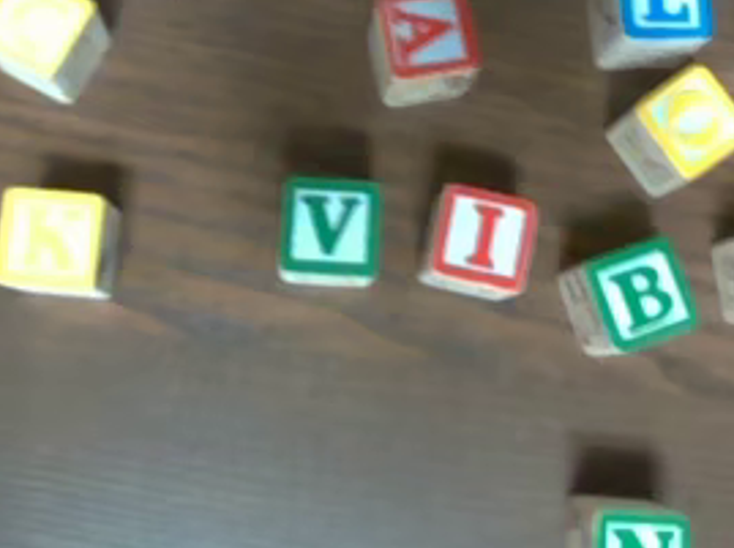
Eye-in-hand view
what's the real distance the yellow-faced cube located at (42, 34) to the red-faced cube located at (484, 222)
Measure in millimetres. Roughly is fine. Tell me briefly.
Just about 152mm.
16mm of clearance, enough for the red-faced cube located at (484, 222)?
No
